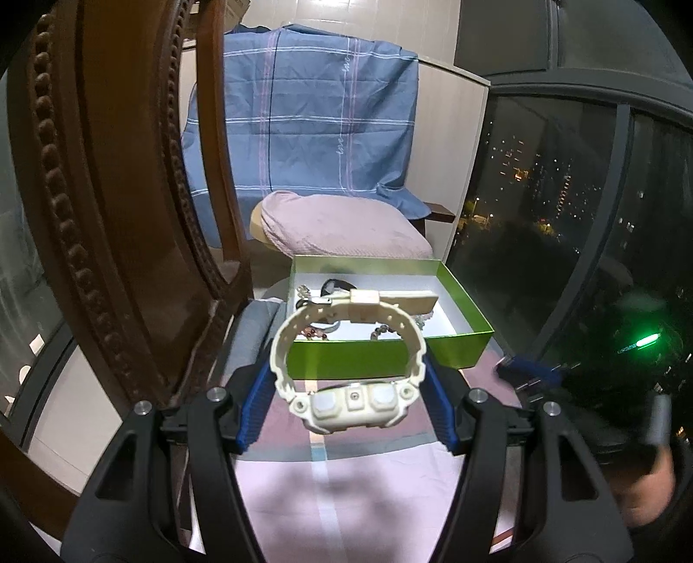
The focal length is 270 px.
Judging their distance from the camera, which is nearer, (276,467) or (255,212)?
(276,467)

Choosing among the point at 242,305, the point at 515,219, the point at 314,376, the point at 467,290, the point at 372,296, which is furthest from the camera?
the point at 467,290

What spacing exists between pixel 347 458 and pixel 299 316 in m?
0.206

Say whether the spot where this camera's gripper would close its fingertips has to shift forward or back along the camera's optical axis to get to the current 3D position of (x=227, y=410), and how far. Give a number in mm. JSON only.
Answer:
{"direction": "back", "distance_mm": 61}

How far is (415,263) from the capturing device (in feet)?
1.572

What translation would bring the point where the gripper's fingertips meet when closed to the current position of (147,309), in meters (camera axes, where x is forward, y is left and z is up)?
(0.023, 0.143, 0.010)

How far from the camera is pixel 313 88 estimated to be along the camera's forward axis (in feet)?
2.772

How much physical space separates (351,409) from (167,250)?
0.642 ft

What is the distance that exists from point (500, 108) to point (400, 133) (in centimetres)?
53.1

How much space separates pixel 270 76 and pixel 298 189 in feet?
1.593

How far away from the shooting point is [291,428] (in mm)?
254

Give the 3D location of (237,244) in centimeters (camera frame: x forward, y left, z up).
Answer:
(35.2, 15.2, 4.4)

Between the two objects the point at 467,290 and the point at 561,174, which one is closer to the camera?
the point at 561,174

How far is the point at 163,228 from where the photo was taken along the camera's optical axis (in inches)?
7.08

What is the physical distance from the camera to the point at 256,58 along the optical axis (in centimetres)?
73.3

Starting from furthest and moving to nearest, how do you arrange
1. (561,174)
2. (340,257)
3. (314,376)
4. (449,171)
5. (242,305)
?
1. (449,171)
2. (561,174)
3. (340,257)
4. (242,305)
5. (314,376)

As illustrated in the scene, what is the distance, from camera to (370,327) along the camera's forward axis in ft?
1.363

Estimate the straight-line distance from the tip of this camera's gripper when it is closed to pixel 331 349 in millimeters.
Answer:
165

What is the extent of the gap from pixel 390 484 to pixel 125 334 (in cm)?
26.6

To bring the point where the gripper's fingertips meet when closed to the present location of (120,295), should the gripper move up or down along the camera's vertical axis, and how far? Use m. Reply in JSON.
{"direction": "up", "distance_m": 0.022}

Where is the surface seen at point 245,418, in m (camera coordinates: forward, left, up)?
(0.068, 0.030, -0.044)

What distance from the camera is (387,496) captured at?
19.3 cm

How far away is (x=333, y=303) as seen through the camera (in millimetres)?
120

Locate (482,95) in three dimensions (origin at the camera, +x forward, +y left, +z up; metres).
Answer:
(0.922, -0.646, 0.850)

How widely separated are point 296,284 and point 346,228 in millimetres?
166

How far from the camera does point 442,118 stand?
984 mm

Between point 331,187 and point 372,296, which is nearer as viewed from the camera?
point 372,296
